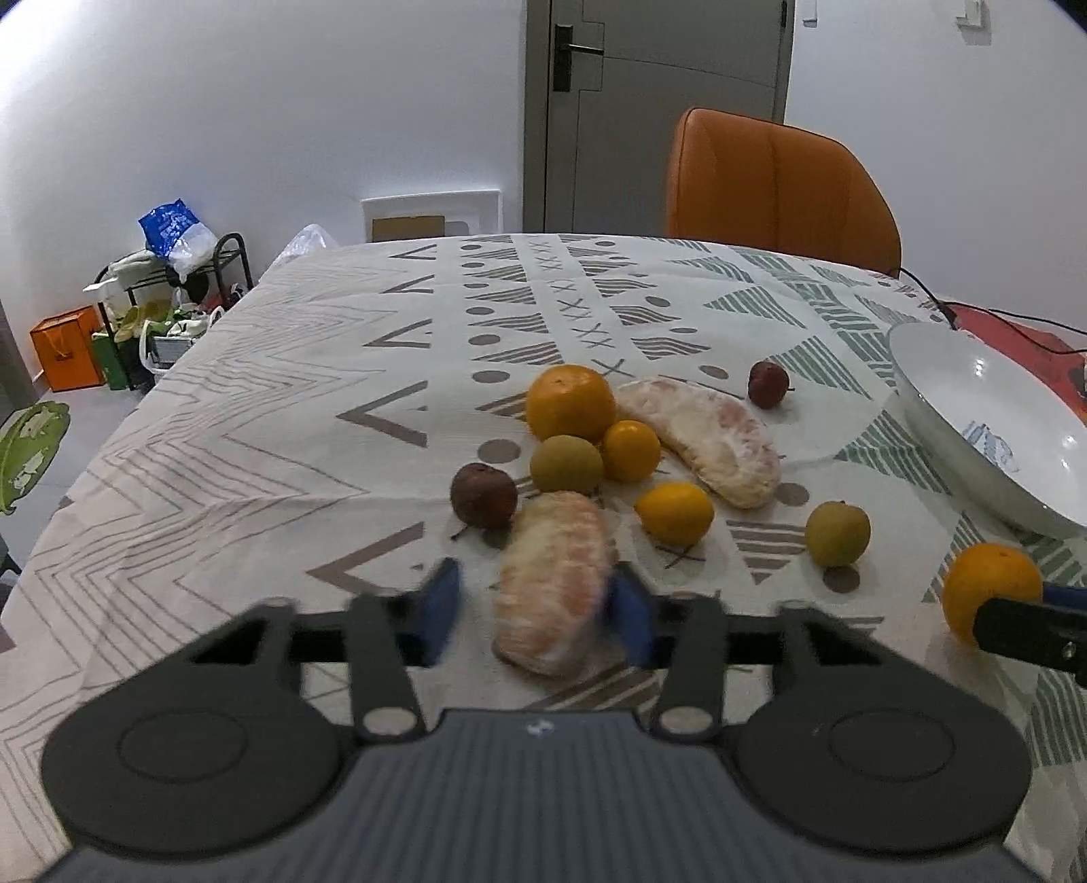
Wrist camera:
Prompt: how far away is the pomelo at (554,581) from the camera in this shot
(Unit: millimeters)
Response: 132

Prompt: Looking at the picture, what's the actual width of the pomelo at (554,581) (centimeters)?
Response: 3.0

